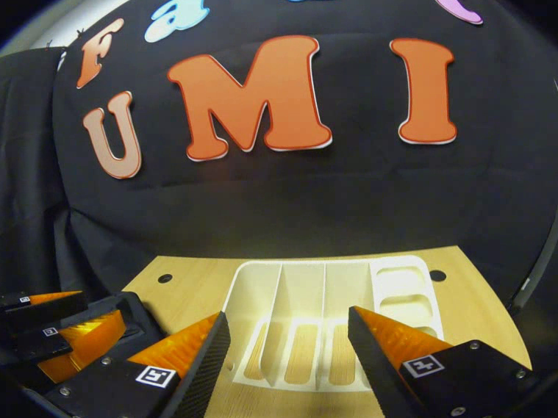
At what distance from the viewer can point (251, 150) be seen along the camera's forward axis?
531mm

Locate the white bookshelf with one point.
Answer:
[321,320]

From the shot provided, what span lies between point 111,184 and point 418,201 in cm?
96.2

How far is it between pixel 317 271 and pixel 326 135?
1.047ft

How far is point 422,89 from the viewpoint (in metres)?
0.38

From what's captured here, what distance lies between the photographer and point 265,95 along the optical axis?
44.8 cm

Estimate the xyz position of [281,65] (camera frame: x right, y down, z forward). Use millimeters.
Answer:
(7, -338, 406)

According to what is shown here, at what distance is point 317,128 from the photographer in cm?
47.4

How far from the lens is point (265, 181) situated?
0.57 meters

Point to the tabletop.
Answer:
(467, 298)

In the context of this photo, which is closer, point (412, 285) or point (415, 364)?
point (415, 364)

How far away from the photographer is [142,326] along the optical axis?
0.41 meters

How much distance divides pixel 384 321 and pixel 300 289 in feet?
1.13

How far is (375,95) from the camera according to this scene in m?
0.41

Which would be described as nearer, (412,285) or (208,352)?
(208,352)

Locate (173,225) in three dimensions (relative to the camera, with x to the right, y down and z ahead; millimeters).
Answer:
(-351, 62, 731)

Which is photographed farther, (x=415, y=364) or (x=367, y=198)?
(x=367, y=198)

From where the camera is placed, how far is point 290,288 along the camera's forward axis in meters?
0.44

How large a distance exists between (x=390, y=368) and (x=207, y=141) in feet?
1.89
